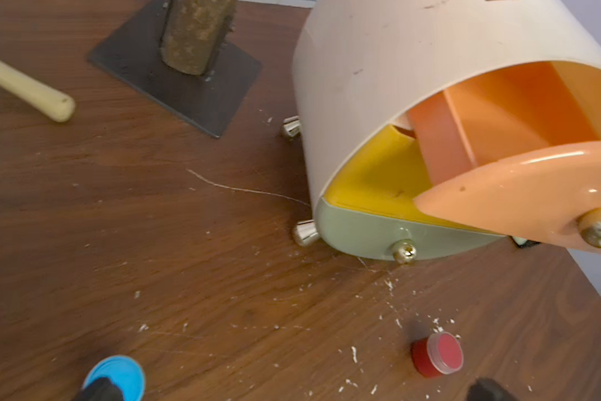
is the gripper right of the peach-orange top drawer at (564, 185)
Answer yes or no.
no
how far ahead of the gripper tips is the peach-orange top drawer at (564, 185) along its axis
4.0 inches
